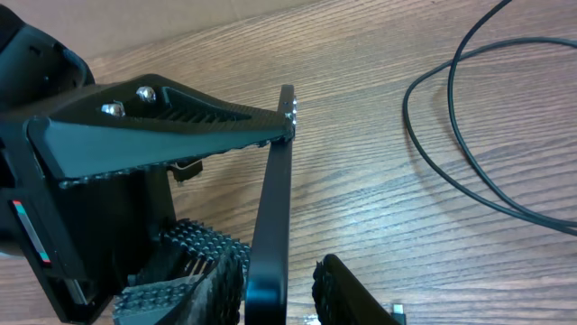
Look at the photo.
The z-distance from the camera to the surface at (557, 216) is 25.2 cm.
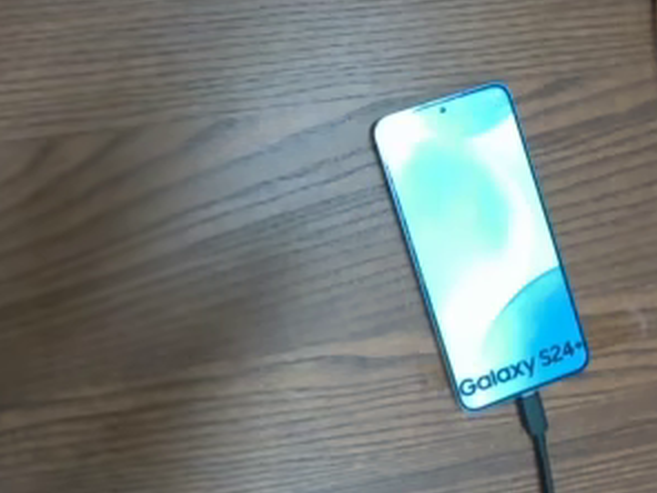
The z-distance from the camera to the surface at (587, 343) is 38.4 cm.
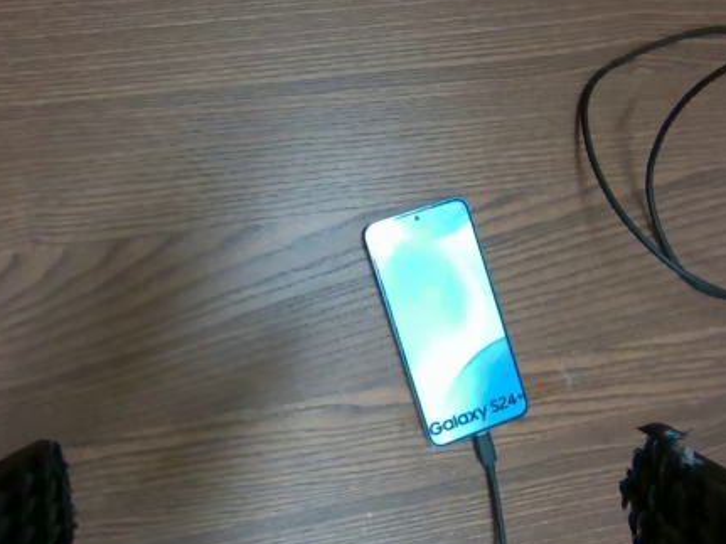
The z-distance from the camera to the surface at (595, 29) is 41.4 cm.
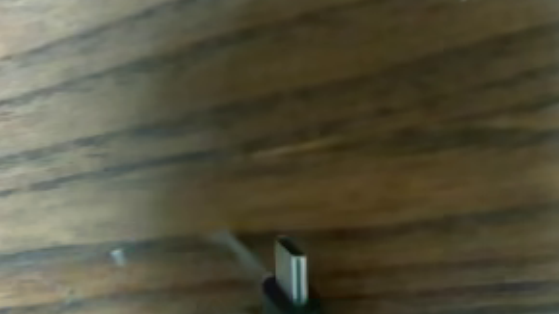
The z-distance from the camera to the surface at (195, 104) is 8.9 cm.
